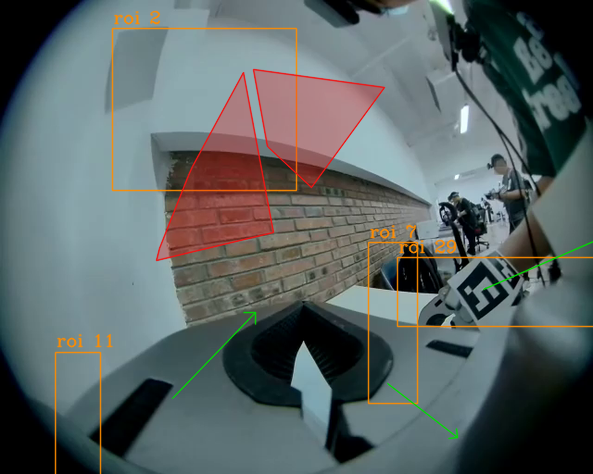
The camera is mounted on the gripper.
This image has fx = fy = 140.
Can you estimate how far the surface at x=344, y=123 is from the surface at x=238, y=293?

about 108.2 centimetres

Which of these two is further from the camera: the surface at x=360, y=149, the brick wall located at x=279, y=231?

the surface at x=360, y=149

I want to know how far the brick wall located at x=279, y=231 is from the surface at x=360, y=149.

about 75.4 centimetres

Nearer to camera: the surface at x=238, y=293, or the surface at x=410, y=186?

the surface at x=238, y=293

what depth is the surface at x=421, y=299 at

about 42.4 centimetres

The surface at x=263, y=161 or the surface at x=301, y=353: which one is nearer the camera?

the surface at x=301, y=353

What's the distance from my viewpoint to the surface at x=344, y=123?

about 72.9 centimetres

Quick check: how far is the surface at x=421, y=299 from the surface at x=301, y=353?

about 49.8 centimetres

